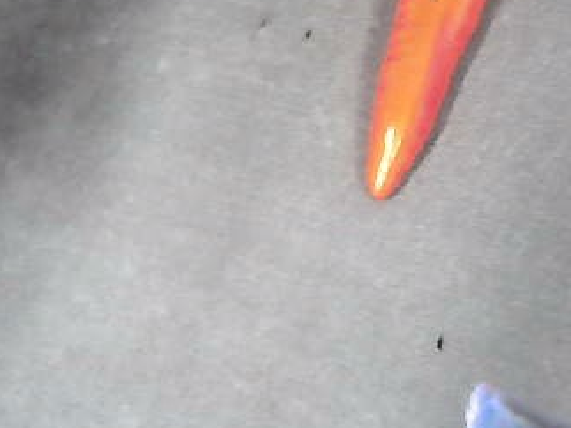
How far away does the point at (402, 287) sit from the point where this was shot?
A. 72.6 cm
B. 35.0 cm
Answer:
B
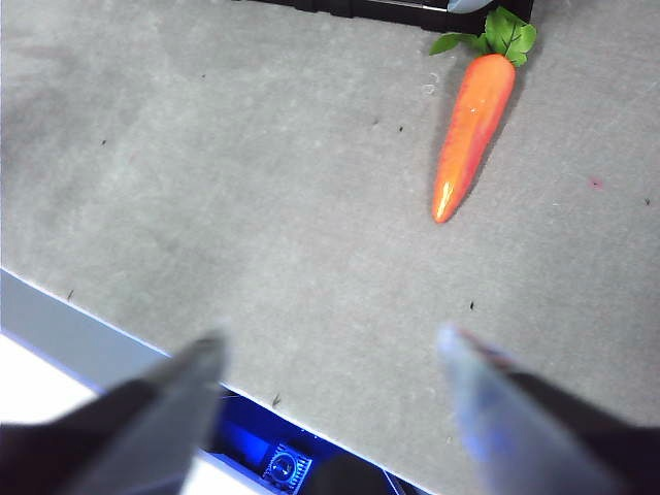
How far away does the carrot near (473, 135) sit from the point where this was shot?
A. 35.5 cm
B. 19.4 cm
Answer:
A
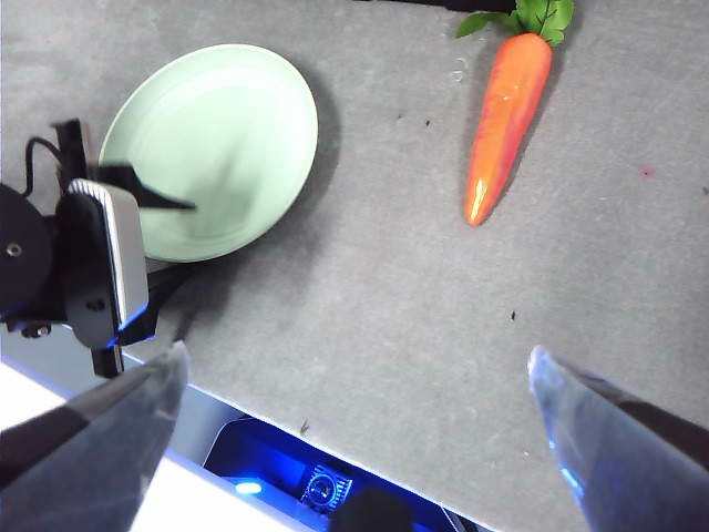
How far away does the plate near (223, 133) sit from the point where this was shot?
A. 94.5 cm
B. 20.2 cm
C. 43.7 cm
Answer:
C
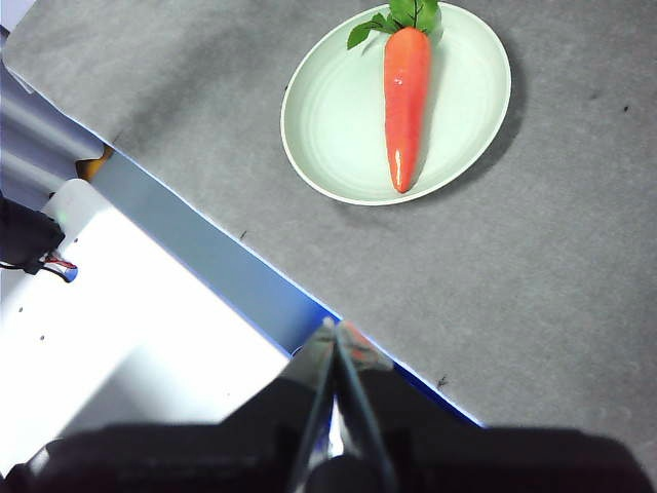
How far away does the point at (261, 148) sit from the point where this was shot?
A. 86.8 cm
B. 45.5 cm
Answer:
B
